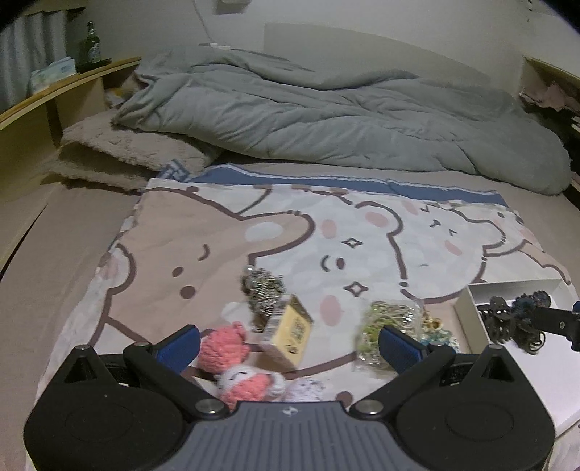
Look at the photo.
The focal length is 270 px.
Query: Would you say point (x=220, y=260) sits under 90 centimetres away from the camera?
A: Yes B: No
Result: A: Yes
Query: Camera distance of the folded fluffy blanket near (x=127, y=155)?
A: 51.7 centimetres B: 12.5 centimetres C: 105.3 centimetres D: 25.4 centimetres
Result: A: 51.7 centimetres
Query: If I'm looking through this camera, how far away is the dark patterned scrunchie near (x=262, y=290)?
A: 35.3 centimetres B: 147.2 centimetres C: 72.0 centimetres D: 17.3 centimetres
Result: A: 35.3 centimetres
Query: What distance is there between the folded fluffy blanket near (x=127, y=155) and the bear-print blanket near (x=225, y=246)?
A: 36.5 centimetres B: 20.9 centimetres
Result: A: 36.5 centimetres
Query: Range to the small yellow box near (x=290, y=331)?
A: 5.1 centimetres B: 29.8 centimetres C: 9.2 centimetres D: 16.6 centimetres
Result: B: 29.8 centimetres
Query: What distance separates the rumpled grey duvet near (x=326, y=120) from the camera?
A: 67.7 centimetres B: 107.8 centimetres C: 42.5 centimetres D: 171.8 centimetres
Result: A: 67.7 centimetres
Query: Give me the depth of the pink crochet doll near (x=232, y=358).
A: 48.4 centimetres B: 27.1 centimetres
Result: B: 27.1 centimetres
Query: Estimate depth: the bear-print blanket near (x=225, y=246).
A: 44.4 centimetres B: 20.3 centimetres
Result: A: 44.4 centimetres
